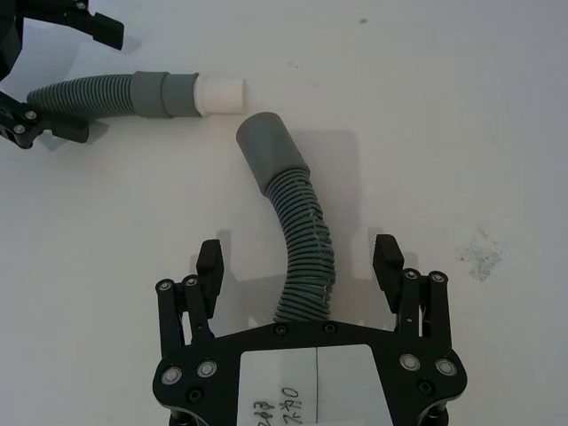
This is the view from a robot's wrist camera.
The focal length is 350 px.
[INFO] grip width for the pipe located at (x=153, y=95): 2.3 centimetres
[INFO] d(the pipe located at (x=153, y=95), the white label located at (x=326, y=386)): 17.0 centimetres
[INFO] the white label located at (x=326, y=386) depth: 9.7 centimetres
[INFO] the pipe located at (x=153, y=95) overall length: 12.5 centimetres
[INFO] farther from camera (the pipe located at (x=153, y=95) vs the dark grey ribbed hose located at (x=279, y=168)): The pipe
